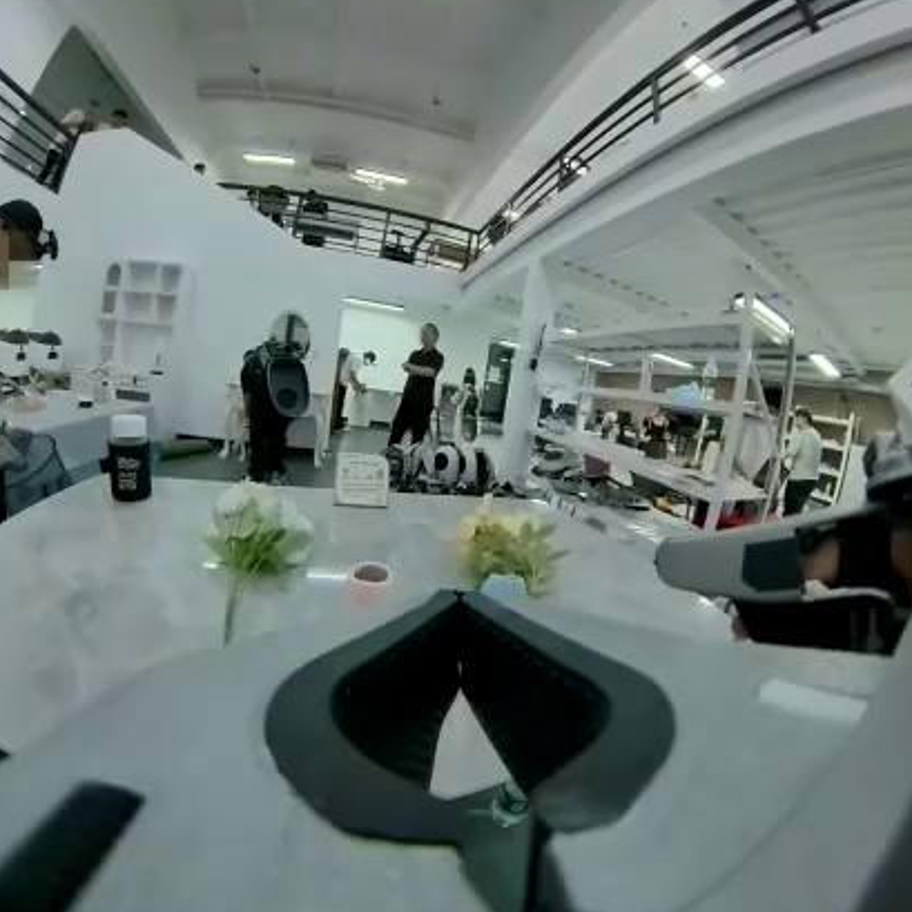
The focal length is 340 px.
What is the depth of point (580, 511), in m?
2.252
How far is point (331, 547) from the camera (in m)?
0.529
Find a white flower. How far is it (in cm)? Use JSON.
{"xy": [259, 527], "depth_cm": 40.1}
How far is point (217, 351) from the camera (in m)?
2.969
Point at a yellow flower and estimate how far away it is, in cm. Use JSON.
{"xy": [507, 542], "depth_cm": 50.9}
